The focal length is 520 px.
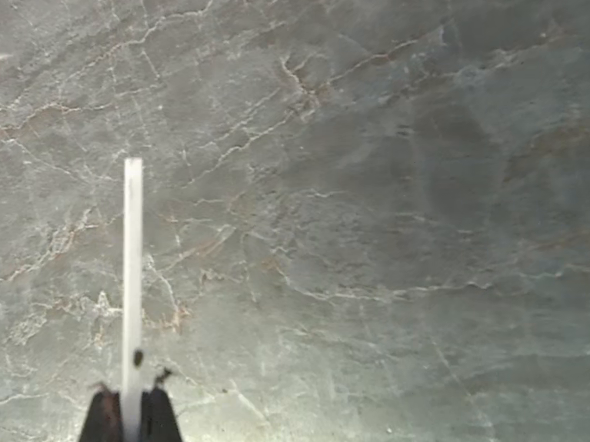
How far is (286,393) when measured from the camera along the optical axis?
19.6cm

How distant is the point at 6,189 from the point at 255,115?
0.382 feet

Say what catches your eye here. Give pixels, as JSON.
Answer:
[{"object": "thin white cover strip", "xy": [131, 258]}]

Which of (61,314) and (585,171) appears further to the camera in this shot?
(61,314)

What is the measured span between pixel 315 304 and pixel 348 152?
4.9 centimetres

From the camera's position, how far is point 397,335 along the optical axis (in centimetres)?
19.2

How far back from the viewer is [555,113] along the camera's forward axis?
18.3 cm

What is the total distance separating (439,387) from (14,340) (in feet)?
0.530

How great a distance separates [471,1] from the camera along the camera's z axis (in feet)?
0.604

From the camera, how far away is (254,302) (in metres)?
0.196

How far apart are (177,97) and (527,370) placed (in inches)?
5.31

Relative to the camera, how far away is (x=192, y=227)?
0.652ft

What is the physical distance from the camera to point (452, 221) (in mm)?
188

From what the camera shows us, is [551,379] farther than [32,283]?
No

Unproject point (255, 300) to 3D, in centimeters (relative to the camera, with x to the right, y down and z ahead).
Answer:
(-1.5, 2.6, 19.6)

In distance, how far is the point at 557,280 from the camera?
0.609ft

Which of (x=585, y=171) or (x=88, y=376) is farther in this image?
(x=88, y=376)

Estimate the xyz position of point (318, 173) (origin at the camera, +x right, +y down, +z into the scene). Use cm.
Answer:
(0.6, -1.6, 19.2)
